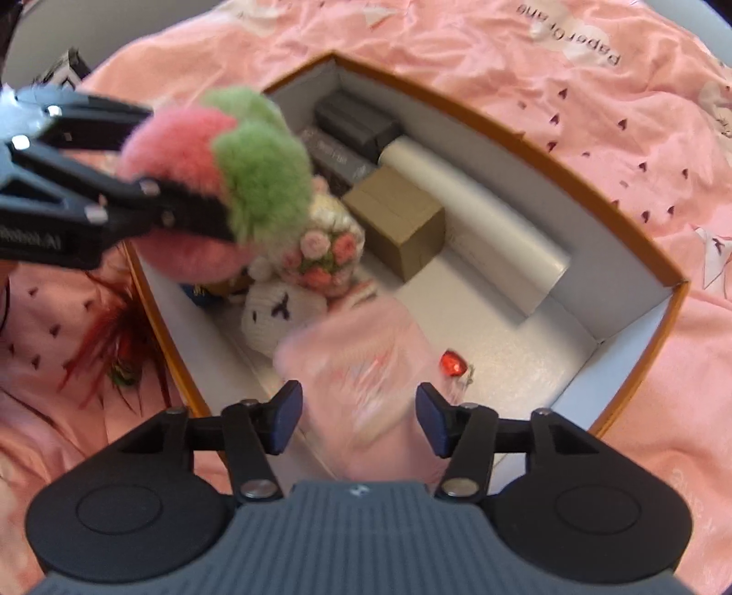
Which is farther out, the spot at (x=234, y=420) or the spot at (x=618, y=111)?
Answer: the spot at (x=618, y=111)
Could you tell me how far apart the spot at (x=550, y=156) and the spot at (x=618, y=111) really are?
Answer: about 0.262 metres
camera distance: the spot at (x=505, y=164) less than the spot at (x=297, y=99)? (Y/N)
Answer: Y
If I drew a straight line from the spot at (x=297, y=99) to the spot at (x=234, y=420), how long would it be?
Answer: about 0.257 metres
